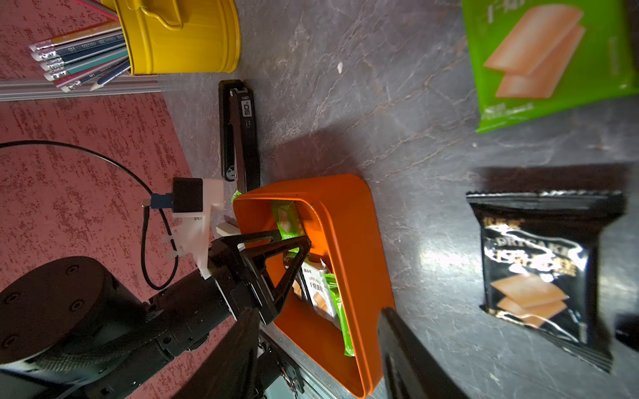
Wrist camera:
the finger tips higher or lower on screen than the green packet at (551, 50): lower
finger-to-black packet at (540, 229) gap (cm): 11.4
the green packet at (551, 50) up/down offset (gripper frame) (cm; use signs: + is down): -9.6
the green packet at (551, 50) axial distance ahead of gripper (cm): 4.1
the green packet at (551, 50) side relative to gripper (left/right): right
